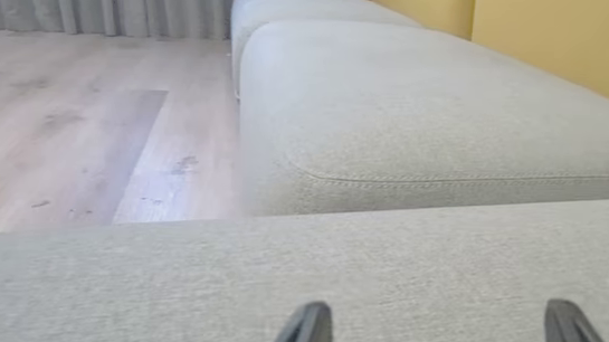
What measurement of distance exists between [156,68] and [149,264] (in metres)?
2.526

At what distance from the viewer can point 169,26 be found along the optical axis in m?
3.553

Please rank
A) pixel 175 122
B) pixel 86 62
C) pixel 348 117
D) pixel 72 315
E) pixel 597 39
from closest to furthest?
pixel 72 315 → pixel 348 117 → pixel 597 39 → pixel 175 122 → pixel 86 62

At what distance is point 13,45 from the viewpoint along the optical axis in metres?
3.070

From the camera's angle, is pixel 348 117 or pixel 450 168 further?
pixel 348 117

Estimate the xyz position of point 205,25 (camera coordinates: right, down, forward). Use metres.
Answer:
(-0.541, -0.823, 3.570)

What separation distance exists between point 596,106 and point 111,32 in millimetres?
3223

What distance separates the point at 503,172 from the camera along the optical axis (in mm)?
519

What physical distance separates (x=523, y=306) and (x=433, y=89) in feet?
1.714

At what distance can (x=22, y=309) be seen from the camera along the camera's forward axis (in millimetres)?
225

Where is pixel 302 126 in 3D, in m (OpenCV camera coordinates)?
(0.000, -0.045, 0.613)

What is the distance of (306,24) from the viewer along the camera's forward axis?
1.352 m

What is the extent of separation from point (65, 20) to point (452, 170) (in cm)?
338.8

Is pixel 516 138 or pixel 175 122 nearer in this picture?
pixel 516 138

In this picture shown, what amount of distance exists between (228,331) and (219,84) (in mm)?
2294

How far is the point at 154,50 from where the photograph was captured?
310.9cm

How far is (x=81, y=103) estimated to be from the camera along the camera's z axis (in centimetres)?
207.3

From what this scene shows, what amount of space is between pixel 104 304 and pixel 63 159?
4.711 ft

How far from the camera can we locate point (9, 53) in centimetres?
290.2

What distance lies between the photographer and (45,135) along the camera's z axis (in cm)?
173.6

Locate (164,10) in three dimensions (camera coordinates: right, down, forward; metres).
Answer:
(-0.749, -0.879, 3.530)

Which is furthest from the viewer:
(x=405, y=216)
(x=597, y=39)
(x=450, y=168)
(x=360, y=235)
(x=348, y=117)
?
(x=597, y=39)

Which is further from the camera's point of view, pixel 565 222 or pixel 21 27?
pixel 21 27
